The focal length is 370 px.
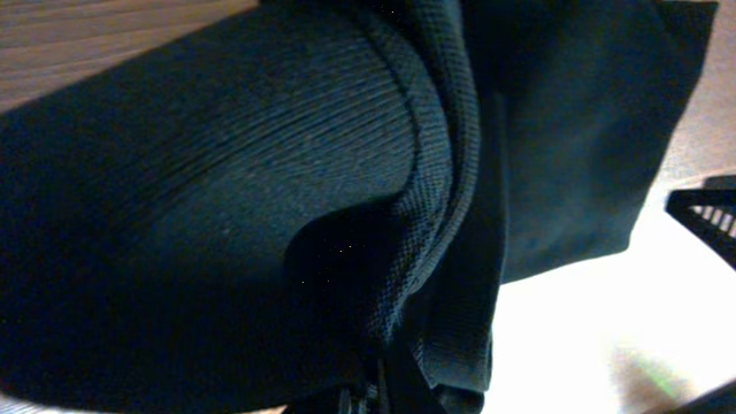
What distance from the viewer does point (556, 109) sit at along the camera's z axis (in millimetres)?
226

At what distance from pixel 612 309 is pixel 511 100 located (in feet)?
0.78

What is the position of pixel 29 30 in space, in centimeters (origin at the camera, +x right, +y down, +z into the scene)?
(-13.5, -7.0, 14.7)

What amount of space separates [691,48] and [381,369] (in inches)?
11.78

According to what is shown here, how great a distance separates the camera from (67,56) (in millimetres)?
154

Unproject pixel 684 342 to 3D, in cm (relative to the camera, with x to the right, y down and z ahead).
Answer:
(34.1, 14.5, 39.9)

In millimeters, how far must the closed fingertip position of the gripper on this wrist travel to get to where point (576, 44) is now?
211

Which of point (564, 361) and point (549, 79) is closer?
point (549, 79)

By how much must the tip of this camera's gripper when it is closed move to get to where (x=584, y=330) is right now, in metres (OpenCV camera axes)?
(0.197, 0.078, 0.241)

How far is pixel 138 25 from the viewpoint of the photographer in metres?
0.16

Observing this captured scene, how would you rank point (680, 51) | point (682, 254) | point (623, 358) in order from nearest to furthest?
point (680, 51) → point (682, 254) → point (623, 358)

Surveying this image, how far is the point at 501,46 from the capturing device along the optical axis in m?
0.21

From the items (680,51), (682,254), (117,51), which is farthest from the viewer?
(682,254)

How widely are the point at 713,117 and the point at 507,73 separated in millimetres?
188

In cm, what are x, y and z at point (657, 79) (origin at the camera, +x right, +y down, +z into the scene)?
(18.6, -8.3, 23.9)

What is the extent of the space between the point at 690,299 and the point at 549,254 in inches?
8.73

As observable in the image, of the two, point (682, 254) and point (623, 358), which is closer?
point (682, 254)

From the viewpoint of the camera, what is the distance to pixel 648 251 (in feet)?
1.04

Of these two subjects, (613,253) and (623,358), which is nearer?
(613,253)

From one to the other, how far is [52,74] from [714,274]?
529 mm

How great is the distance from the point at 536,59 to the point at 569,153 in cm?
6.7

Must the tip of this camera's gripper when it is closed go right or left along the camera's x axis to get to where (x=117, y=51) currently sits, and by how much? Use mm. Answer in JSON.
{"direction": "left", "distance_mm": 107}

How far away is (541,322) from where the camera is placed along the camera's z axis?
12.31 inches

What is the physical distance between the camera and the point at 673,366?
414 mm

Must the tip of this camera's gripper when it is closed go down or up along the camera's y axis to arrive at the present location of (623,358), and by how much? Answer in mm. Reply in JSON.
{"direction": "down", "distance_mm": 120}

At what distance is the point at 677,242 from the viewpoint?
0.32 meters

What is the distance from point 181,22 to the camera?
6.31 inches
